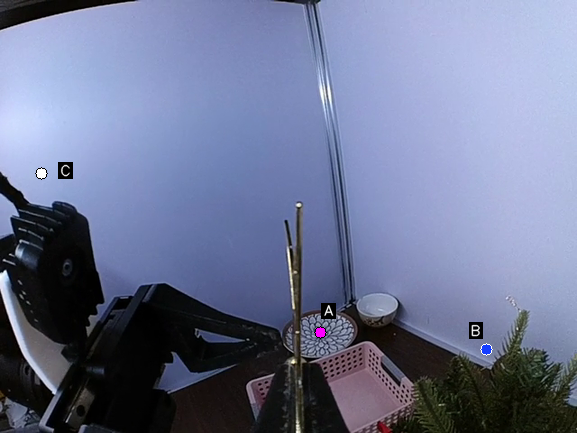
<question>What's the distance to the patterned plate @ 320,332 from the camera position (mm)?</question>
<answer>811</answer>
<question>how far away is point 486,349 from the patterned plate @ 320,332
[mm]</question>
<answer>449</answer>
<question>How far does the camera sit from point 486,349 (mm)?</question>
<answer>585</answer>
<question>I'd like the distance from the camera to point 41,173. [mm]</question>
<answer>480</answer>
